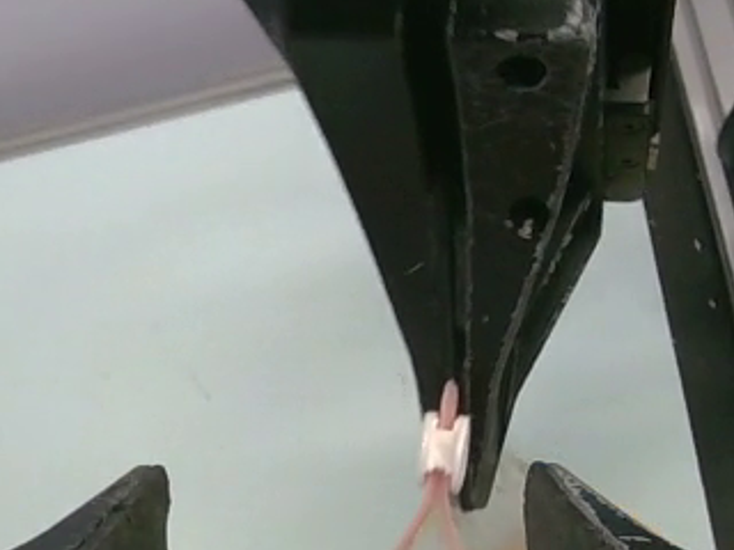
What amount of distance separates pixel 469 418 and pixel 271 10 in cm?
9.5

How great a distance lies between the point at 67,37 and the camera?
2.481 feet

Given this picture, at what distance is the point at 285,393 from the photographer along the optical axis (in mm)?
581

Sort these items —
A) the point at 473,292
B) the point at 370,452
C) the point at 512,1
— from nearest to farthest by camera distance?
the point at 512,1, the point at 473,292, the point at 370,452

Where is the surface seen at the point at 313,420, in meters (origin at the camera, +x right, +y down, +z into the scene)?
(-0.034, 0.093, 0.564)

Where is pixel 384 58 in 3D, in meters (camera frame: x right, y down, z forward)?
(0.003, -0.035, 0.153)

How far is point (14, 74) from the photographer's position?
786mm

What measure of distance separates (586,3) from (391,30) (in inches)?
1.19

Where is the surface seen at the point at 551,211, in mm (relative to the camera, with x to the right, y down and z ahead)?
(34, -11, 167)

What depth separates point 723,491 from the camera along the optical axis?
1.559ft

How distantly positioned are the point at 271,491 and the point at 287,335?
0.11 m

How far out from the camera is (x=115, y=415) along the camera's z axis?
0.61m

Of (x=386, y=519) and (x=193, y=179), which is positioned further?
(x=193, y=179)

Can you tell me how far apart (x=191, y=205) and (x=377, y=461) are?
0.27 m

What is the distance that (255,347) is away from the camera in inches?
23.88

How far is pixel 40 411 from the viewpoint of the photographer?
2.065 ft

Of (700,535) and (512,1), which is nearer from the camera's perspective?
(512,1)

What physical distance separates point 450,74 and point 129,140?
2.082 ft

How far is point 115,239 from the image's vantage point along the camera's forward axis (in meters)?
0.70

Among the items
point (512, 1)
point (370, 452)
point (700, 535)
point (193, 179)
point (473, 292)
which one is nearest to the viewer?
point (512, 1)

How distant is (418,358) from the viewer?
0.642ft

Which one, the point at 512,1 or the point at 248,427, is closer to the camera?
the point at 512,1

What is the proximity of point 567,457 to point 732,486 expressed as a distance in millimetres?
89
